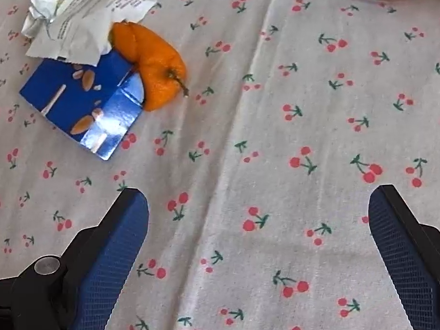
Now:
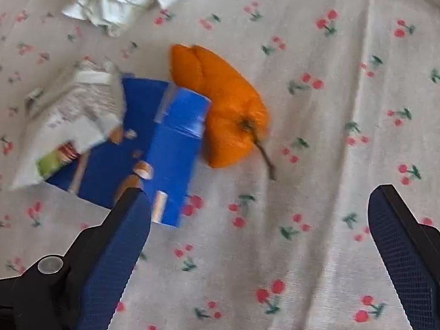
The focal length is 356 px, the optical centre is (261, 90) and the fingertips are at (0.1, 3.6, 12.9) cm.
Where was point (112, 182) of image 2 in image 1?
[72, 118]
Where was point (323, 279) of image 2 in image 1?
[217, 191]
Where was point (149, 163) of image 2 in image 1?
[102, 110]
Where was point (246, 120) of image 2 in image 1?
[169, 70]
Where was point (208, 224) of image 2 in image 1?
[138, 154]
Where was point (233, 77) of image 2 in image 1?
[159, 40]
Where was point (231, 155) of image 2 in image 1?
[158, 98]
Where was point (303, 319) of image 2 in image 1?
[201, 224]
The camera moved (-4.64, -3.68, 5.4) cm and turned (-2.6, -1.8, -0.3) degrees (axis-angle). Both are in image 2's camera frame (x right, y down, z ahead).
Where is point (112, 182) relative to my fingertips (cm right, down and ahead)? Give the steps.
Same point in image 1: (72, 118)
Lens distortion: large, but it mostly cancels out here
Corrected for the turn = (72, 118) rotated by (2.6, 1.8, 0.3) degrees = (86, 101)
Parallax in y = 101 - 182 = -81 px
Pixels from centre = 101 - 90 = 11 px
Depth = (focal length * move down - pixels from centre * move ahead) / parallax = (356 * (-3.68) - 11 * 5.4) / (-81) = (-1310.08 - 59.4) / (-81) = -1369.48 / (-81) = 16.9 cm
Right of the camera ~ -7.8 cm
Down from the camera ~ 4.8 cm
Offset = (right, down, depth) - fingertips = (-7.8, 4.8, 16.9) - (0.1, 3.6, 12.9) = (-7.9, 1.2, 4.0) cm
Between the fingers? no
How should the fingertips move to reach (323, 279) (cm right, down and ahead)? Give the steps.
Same point in image 1: (217, 191)
Lens distortion: too large to triangulate
Depth by eye ~ 14.2 cm
Right of the camera ~ 2.8 cm
Down from the camera ~ 8.5 cm
Offset = (right, down, depth) - fingertips = (2.8, 8.5, 14.2) - (0.1, 3.6, 12.9) = (2.7, 4.9, 1.3) cm
Between the fingers? no
